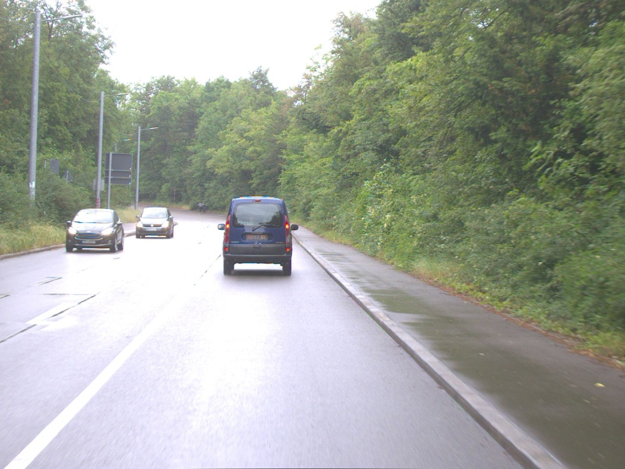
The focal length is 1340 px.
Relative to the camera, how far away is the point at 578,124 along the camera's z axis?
18239 millimetres

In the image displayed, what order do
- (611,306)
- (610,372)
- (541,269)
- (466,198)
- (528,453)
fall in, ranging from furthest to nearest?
(466,198) → (541,269) → (611,306) → (610,372) → (528,453)

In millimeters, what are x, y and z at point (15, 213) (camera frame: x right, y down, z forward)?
(-9653, -679, 43460)

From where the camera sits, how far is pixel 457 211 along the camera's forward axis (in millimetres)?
31587

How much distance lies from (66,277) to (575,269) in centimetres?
1464

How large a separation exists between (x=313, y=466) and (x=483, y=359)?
5.42 meters

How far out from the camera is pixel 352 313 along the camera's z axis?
65.5 feet

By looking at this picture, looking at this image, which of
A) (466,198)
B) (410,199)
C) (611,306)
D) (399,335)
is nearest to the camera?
(611,306)

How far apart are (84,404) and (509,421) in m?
3.32

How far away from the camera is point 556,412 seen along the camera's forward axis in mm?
9803

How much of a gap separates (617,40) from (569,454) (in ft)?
35.4

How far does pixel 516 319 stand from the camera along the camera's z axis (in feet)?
60.5

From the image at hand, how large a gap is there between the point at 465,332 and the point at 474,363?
346 cm

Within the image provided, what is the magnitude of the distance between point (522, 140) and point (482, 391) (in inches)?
387

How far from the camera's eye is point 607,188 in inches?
708

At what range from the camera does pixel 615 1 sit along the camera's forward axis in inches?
740

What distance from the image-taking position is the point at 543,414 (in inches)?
382

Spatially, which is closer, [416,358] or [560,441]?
[560,441]

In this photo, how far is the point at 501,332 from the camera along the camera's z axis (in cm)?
1649

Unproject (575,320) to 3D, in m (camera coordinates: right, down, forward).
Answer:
(3.41, 1.10, 17.39)

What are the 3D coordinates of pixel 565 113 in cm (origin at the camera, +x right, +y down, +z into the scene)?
(394, -187, 2087)

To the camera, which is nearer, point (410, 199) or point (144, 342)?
point (144, 342)

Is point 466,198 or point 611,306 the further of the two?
point 466,198
